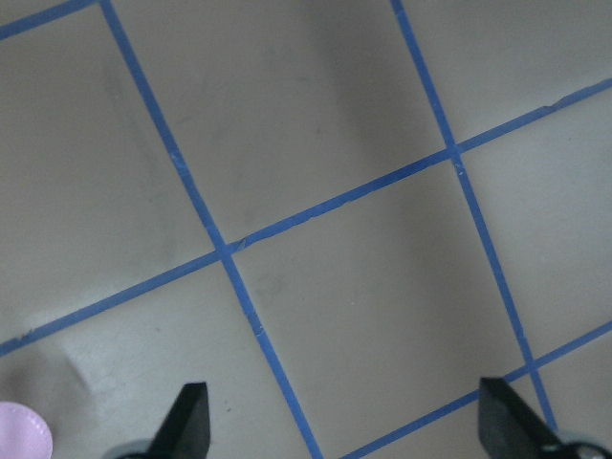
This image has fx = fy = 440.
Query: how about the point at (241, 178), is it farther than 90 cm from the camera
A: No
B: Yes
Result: A
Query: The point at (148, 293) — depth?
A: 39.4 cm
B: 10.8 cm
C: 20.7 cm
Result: A
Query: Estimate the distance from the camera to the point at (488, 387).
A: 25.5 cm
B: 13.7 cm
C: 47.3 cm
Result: B
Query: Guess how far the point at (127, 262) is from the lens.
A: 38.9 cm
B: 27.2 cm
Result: A
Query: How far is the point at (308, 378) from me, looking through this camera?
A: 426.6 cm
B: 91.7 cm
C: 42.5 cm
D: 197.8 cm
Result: C
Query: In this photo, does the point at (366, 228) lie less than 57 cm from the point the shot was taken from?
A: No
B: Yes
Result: B
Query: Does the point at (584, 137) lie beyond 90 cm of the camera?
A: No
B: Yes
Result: A
